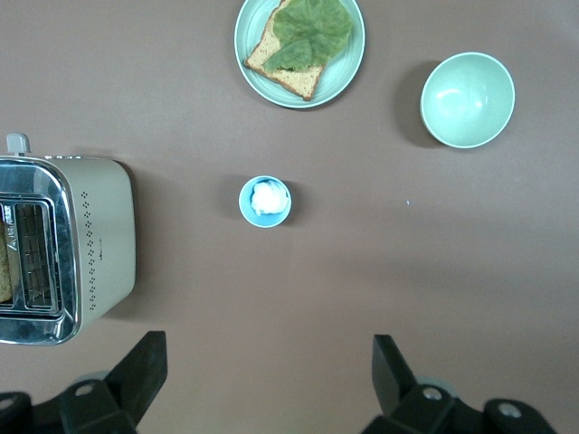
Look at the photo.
How far off is point (80, 27) from whoever took this picture? Close to 22.1in.
I need to know which of point (317, 53) and point (53, 160) is farther from the camera. I think point (317, 53).
From the camera, how far is point (230, 377)? Point (230, 377) sits about 25.9in away.
How far is point (53, 160) located from point (468, 165)? approx 24.2in
In the actual world, point (80, 27) is how far from point (7, 274)? Somewhere around 15.7in.
How far do you reckon point (317, 53) is from point (121, 377)? 20.4in or so.
What's nearer the camera in this picture, point (121, 377) or point (468, 165)? point (121, 377)
how far away is point (7, 274) from the camera in this shot 17.8in or so.
